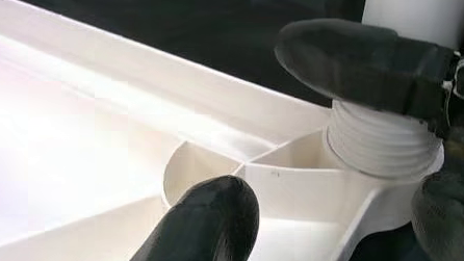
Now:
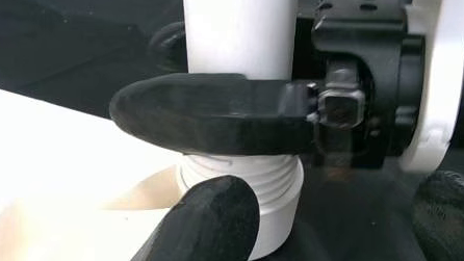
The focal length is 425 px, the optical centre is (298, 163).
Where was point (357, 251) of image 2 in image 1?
out of view
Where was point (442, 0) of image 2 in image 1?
out of view
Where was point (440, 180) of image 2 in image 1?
on the gripper
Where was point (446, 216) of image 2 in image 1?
on the gripper
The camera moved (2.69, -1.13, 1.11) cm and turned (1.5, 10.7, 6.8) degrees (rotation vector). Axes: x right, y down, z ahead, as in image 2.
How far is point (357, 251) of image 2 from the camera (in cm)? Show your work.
Match in image 1: out of view, so can't triangulate
Depth: about 20.3 cm
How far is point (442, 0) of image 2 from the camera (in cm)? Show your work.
Match in image 1: out of view, so can't triangulate
Depth: about 10.5 cm
